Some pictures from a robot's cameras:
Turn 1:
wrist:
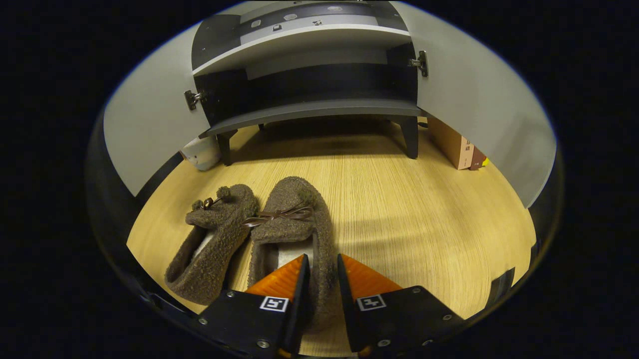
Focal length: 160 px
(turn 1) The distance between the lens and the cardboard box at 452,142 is twenty-six centimetres.
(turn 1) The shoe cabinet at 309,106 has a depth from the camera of twenty-eight centimetres.
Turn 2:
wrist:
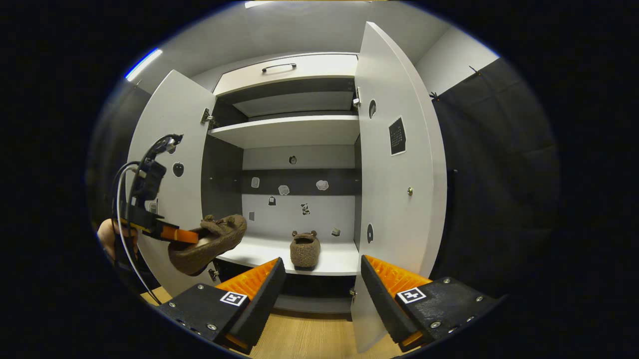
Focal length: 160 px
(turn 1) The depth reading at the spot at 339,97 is thirty-two centimetres.
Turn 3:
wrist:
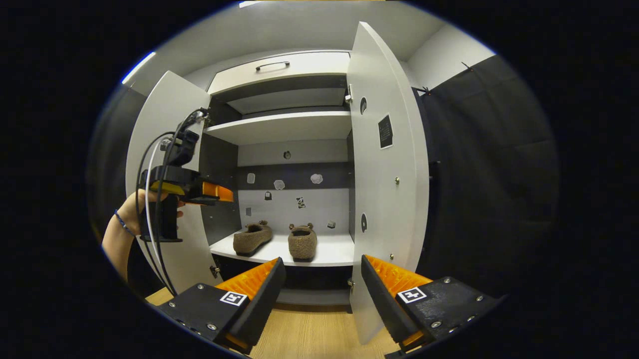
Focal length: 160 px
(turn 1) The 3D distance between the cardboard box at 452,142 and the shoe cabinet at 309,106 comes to thirty-three centimetres.
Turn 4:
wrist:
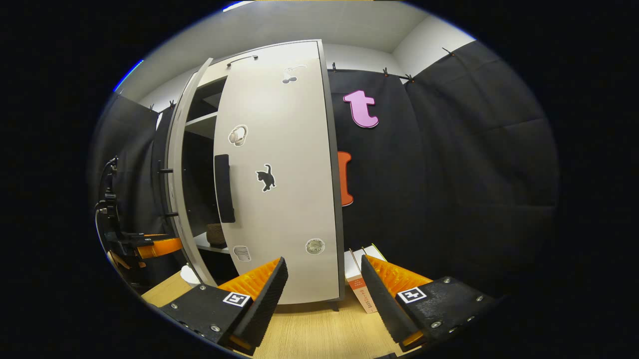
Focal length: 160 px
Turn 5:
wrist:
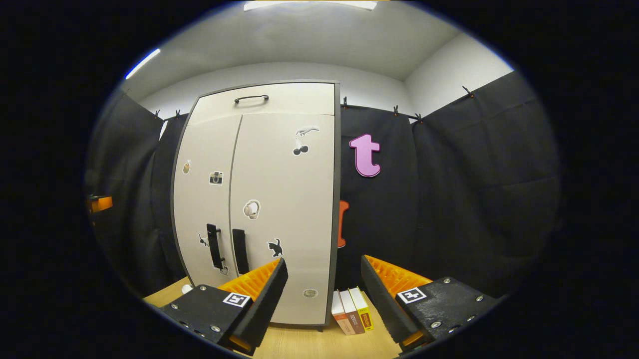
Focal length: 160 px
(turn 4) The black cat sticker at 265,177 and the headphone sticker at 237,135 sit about thirteen centimetres from each other.
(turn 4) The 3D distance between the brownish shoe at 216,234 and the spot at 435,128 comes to one hundred fourteen centimetres.
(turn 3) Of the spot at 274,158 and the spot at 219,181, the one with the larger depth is the spot at 274,158.
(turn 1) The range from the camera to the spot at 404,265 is sixteen centimetres.
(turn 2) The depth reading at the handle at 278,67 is forty centimetres.
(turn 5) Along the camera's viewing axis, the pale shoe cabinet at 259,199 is thirty-seven centimetres out.
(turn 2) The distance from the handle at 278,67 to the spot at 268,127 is twenty-seven centimetres.
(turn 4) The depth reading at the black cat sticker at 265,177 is thirty-two centimetres.
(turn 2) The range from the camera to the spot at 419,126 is eleven centimetres.
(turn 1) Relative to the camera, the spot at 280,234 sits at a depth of fourteen centimetres.
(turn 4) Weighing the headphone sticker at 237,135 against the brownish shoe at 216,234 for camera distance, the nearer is the headphone sticker.
